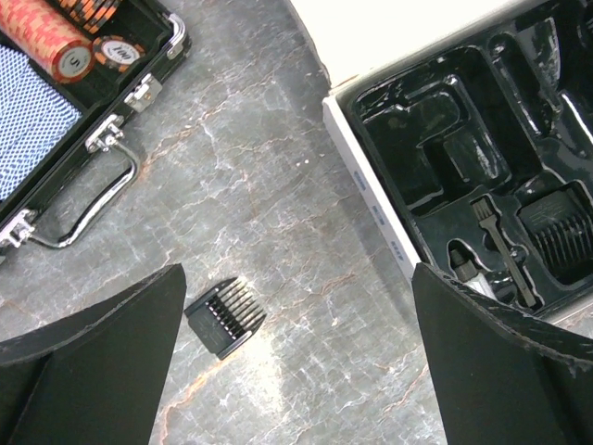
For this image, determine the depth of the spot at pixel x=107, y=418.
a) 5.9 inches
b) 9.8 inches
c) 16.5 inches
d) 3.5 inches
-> d
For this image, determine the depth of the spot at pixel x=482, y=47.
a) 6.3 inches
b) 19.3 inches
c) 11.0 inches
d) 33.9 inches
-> c
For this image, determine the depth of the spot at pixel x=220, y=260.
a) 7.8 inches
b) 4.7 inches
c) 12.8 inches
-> c
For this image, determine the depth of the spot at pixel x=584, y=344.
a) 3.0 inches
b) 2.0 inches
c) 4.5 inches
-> a
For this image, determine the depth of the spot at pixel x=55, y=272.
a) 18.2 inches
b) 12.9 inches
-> b
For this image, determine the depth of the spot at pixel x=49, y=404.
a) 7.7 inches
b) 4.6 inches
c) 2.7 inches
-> c
